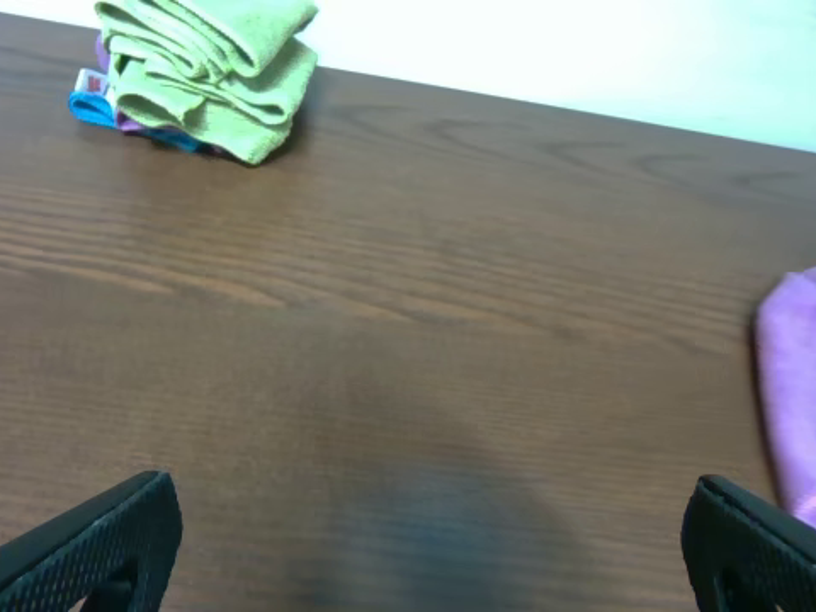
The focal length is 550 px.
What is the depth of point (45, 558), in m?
0.064
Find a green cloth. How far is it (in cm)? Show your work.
Position in the image: (213, 65)
Opposite edges: (111, 81), (306, 81)
Size in the image = 306 - 111 = 195 px
Actual size ≈ 13.8 cm
Depth = focal length · actual size / size in the image = 550 · 13.8 / 195 = 38.9 cm
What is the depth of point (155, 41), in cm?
35.3
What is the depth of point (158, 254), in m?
0.328
